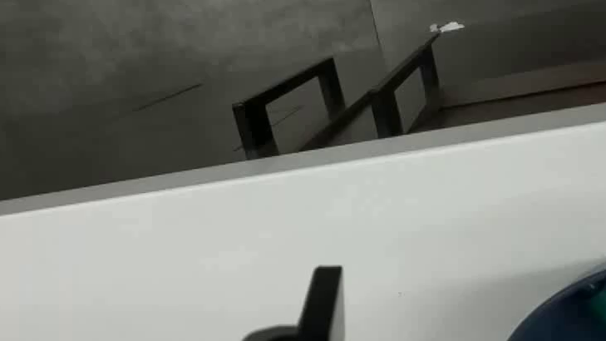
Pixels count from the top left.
How far is the spot at pixel x=482, y=2 beyond the spot at pixel x=544, y=259 as seen from the camera? Measure in metres.
Around 0.94 m, I think.
How far is the spot at pixel x=68, y=59 beyond the spot at pixel x=248, y=269 as seen from the camera? Measure in metres.
Around 1.29 m, I think.
How far is the spot at pixel x=409, y=1 beyond the spot at pixel x=205, y=264 as seen from the camera? Measure in metres.
Around 0.92 m, I think.
Distance between the spot at pixel x=205, y=264 and the spot at pixel x=248, y=269 please
Measure in metres.
0.03 m or so.
Estimate how far the spot at pixel x=409, y=1 lies from the spot at pixel x=482, y=2 in the physical scene. Measure in metres.
Roughly 0.16 m.
Distance of the spot at pixel x=288, y=333 from the lens? Measure in metres.
Estimated at 0.12 m.
